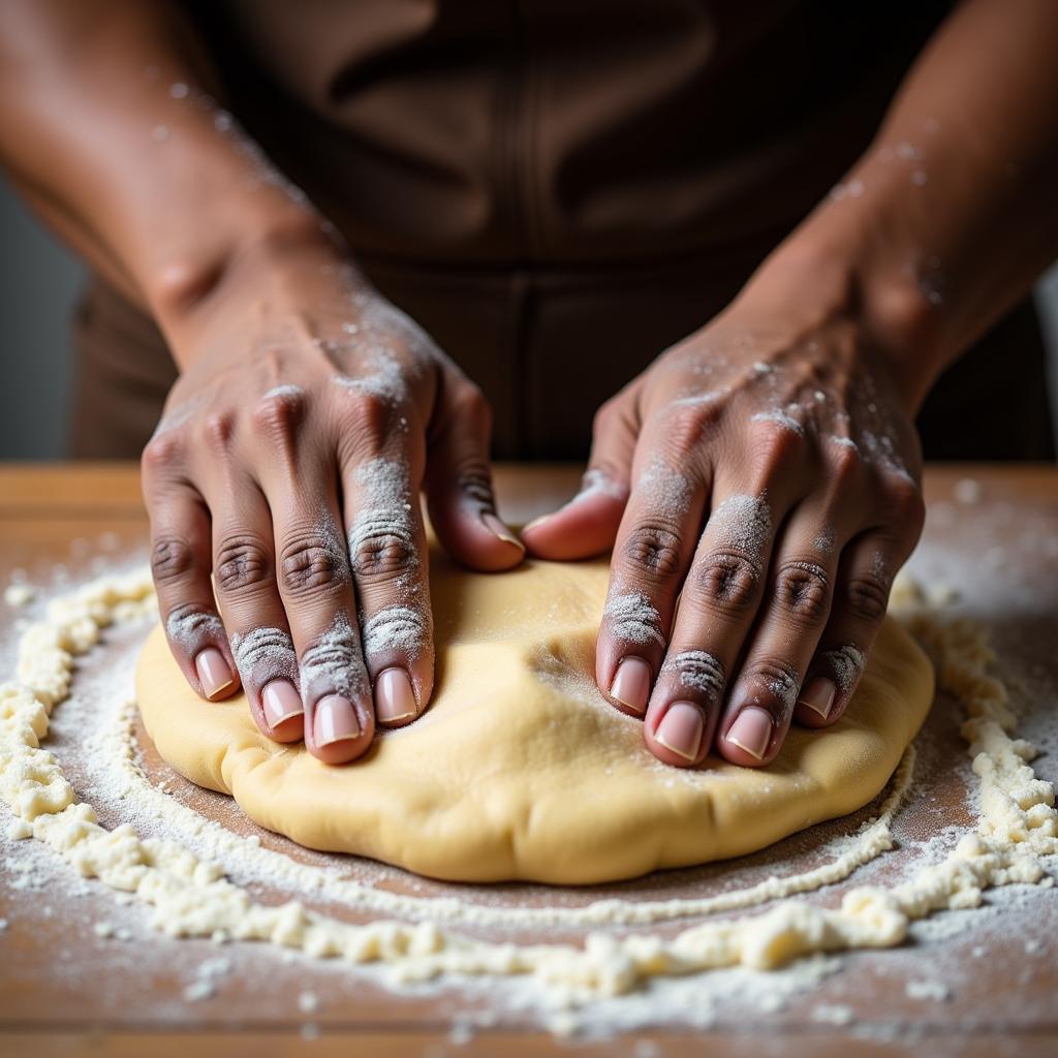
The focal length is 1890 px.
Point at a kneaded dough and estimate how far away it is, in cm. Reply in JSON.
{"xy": [536, 749], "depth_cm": 64.4}
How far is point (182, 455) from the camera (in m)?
0.717
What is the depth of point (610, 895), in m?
0.633
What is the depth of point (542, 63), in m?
0.897
